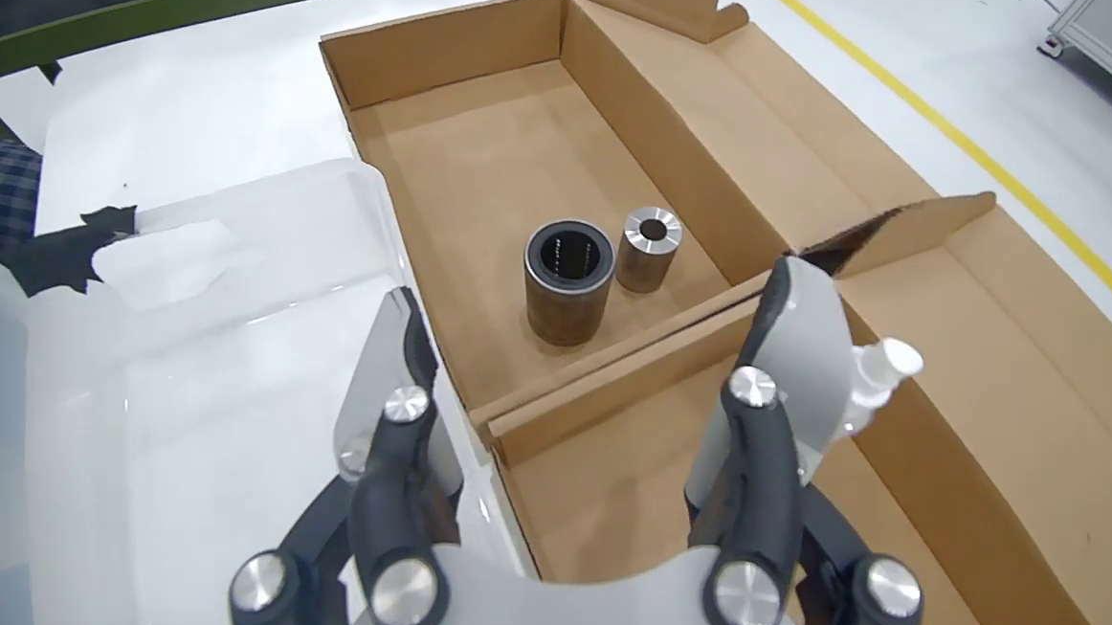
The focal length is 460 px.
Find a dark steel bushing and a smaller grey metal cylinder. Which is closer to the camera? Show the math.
Dark steel bushing: at (567, 283), depth ≈ 25.0 cm
Smaller grey metal cylinder: at (650, 247), depth ≈ 29.1 cm
Compare the depths: 25.0 < 29.1
Answer: dark steel bushing
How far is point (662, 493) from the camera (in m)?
0.27
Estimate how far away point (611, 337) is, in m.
0.31
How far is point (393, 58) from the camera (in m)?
0.38
